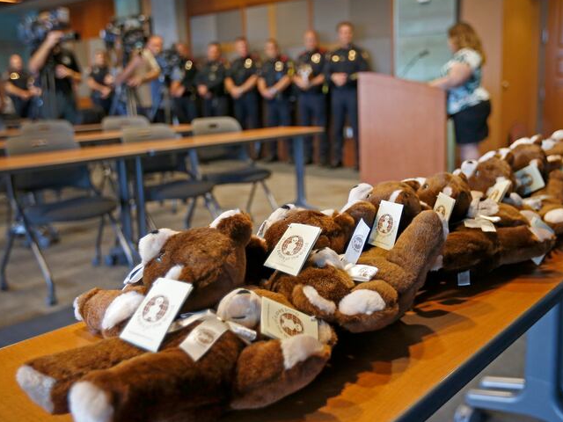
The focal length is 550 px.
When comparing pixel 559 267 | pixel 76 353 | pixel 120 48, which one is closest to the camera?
pixel 76 353

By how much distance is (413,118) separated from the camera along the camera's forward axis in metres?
4.36

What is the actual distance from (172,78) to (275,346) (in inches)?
329

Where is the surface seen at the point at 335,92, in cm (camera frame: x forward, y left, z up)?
(712, -70, 153)

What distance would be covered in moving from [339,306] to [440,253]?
22cm

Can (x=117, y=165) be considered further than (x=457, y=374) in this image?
Yes

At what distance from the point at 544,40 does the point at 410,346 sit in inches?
267

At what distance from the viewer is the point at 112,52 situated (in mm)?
7235

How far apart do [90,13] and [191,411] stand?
13.5 m

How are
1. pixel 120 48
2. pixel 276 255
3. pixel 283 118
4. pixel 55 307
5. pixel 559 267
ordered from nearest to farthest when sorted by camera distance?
pixel 276 255 → pixel 559 267 → pixel 55 307 → pixel 120 48 → pixel 283 118

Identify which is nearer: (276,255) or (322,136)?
(276,255)

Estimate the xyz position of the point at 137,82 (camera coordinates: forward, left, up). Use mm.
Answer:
(6626, 1722, 1544)

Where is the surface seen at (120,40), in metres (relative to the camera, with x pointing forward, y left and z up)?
(6.47, 1.87, 1.99)

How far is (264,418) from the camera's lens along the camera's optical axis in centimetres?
65

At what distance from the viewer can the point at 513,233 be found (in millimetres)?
1041

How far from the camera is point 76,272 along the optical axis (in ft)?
11.0

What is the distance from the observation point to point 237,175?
3.86 meters

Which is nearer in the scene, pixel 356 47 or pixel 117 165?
pixel 117 165

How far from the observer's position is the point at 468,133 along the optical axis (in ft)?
13.5

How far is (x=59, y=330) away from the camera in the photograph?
0.94m

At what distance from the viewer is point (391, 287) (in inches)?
30.6

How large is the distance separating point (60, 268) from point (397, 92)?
285 centimetres

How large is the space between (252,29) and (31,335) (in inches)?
279
